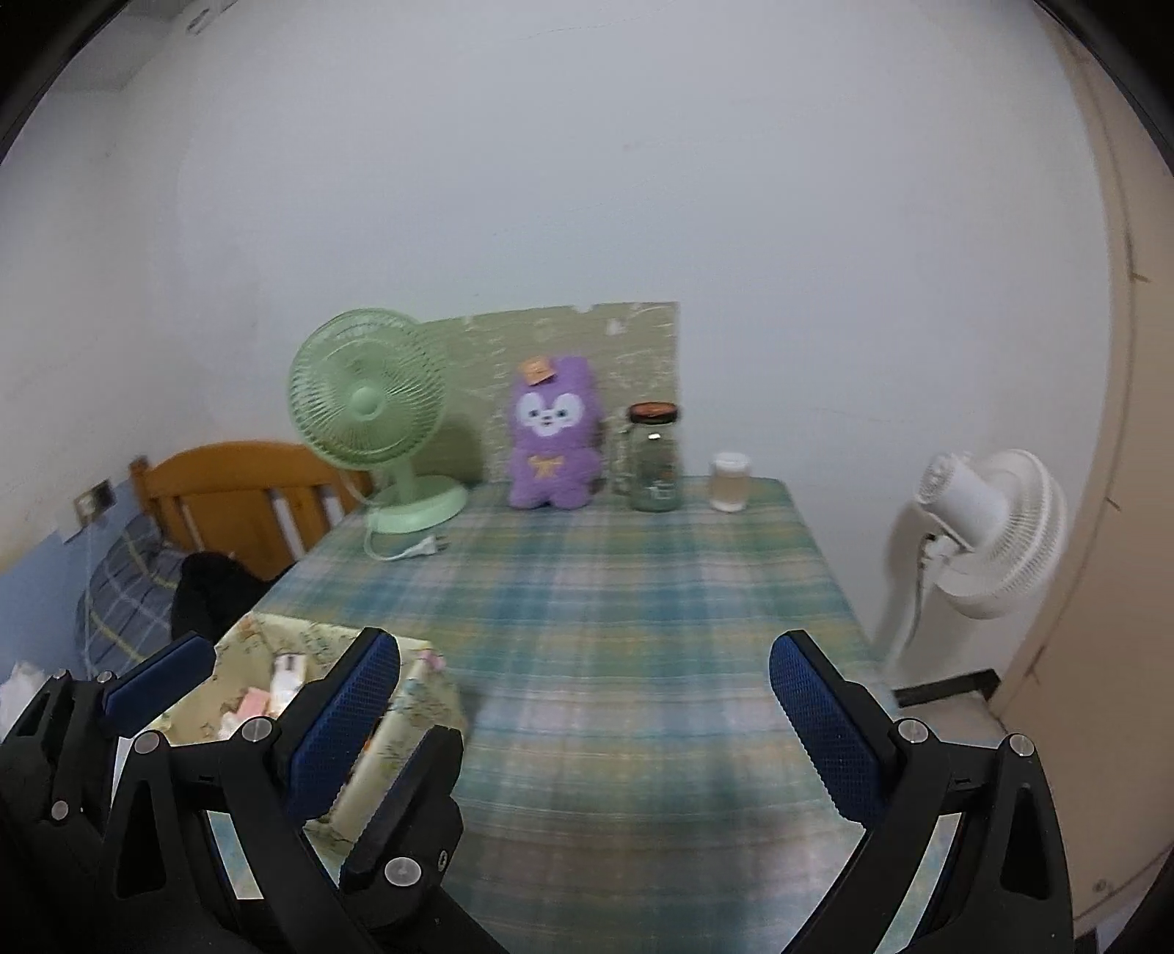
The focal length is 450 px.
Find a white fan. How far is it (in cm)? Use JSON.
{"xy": [968, 492], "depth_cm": 47.6}
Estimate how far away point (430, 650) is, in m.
0.27
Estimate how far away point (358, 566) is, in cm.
54.6
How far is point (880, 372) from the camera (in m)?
0.60
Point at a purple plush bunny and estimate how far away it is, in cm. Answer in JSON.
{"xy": [556, 415], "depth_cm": 62.1}
